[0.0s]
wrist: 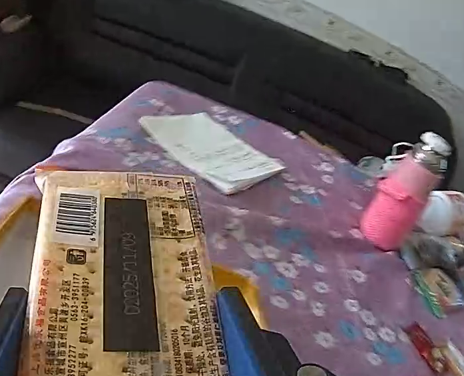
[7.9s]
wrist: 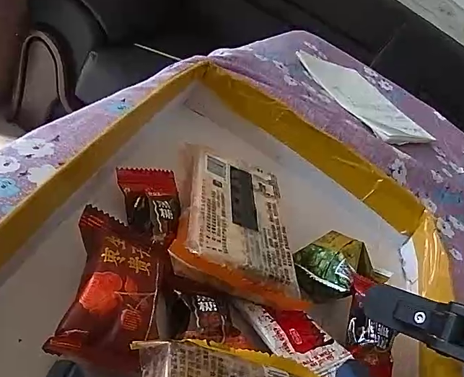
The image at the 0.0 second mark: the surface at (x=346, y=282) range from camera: 0.488 metres
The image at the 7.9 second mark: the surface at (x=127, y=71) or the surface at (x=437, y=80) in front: the surface at (x=127, y=71)
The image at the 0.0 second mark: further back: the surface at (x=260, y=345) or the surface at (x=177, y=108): the surface at (x=177, y=108)
